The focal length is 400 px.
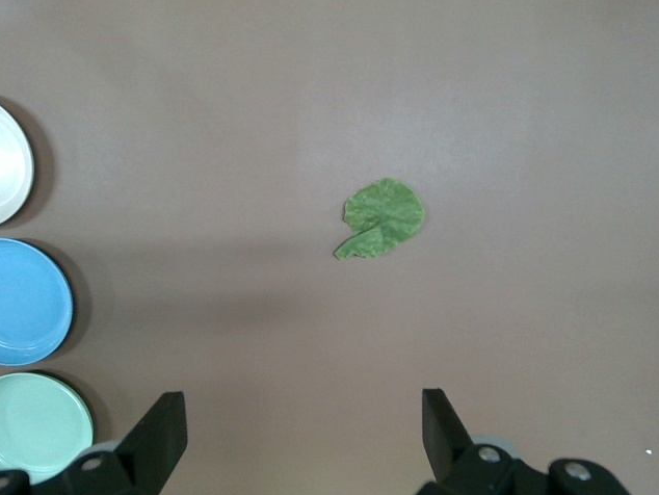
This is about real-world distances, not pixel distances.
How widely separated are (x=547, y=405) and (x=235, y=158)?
0.627m

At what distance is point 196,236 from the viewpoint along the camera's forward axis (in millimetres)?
608

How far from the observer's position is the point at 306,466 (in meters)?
0.663

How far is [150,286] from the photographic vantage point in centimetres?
62.0

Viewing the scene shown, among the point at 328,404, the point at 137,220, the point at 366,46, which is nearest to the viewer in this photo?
the point at 366,46

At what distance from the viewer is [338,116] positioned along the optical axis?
1.906ft

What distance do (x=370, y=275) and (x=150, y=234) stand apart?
340 mm

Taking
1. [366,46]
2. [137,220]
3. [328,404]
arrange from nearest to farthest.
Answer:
[366,46], [137,220], [328,404]

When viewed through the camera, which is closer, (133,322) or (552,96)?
(552,96)

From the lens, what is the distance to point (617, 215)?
0.597 m

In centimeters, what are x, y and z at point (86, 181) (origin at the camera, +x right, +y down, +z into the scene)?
(-36.2, -9.8, 59.7)

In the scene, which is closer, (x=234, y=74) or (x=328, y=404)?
(x=234, y=74)

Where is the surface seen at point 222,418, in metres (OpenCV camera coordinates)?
(-0.173, 0.279, 0.651)

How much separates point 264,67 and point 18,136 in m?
0.363

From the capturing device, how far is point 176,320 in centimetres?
62.8

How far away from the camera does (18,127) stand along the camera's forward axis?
22.30 inches

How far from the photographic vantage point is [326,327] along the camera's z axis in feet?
2.057

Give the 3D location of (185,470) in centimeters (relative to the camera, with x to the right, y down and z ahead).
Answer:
(-24.0, 37.3, 66.6)

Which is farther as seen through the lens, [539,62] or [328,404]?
[328,404]

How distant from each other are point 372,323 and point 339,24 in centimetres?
44.0

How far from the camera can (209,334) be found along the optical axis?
0.630 meters

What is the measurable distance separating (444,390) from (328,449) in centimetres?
21.3

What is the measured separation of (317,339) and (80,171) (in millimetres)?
437
